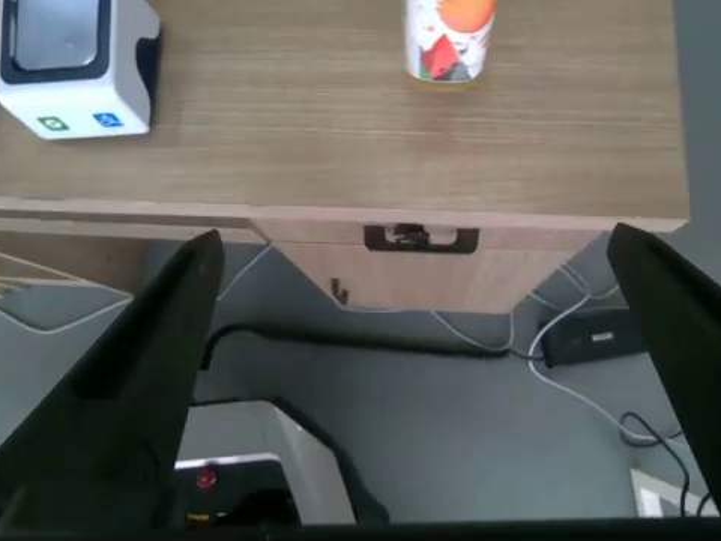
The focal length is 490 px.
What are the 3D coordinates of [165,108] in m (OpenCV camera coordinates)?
(-0.164, -0.137, 0.419)

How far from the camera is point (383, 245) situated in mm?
464

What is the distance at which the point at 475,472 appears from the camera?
39.48 inches

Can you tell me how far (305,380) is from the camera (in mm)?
1084

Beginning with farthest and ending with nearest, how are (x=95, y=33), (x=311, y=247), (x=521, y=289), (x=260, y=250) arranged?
1. (x=260, y=250)
2. (x=521, y=289)
3. (x=311, y=247)
4. (x=95, y=33)

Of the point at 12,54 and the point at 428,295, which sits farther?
the point at 428,295

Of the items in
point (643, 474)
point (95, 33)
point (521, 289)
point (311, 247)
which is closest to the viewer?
point (95, 33)

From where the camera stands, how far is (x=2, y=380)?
114.1cm

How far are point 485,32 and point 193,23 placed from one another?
0.266 metres

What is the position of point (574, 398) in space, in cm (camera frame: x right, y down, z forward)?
(45.3, 27.1, 101.9)

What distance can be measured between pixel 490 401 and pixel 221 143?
0.834 m

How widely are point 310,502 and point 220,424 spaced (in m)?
0.209

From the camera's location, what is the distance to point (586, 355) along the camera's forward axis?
1.023 metres

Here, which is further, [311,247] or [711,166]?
[711,166]

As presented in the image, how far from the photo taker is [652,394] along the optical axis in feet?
3.314

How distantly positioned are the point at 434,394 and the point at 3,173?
2.804ft

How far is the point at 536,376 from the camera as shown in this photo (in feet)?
3.405

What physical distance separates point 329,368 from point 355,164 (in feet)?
2.502

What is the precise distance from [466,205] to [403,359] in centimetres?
74.8

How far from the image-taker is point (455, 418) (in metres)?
1.033

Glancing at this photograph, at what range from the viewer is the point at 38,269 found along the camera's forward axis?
1.060 m

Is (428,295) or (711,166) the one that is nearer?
(428,295)

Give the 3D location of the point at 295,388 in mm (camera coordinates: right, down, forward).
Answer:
(-141, 259, 1082)
